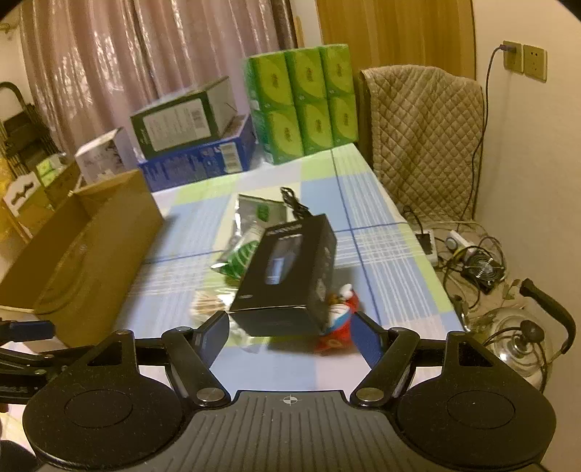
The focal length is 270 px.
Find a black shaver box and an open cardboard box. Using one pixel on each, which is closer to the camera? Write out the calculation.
Black shaver box: at (287, 276), depth ≈ 24.2 cm
Open cardboard box: at (80, 254), depth ≈ 28.5 cm
Compare the depths: 24.2 < 28.5
Closer: black shaver box
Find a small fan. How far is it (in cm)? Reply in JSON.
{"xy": [483, 271], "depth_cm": 63.0}
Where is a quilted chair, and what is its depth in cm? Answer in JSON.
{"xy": [421, 138], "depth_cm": 68.4}
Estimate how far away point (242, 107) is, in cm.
123.5
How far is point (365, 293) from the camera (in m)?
0.32
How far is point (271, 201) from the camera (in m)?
0.47
